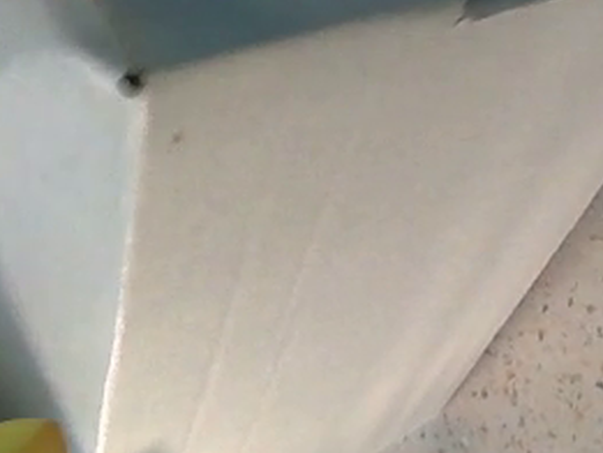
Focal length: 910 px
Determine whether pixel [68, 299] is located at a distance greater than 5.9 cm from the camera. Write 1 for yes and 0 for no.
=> 1
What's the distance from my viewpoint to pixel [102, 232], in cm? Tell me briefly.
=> I'd estimate 11.0 cm.
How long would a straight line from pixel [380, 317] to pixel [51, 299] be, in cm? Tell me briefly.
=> I'd say 7.5 cm.
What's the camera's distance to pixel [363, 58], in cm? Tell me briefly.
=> Close to 10.6 cm.
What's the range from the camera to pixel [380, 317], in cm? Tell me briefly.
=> That's 18.2 cm.
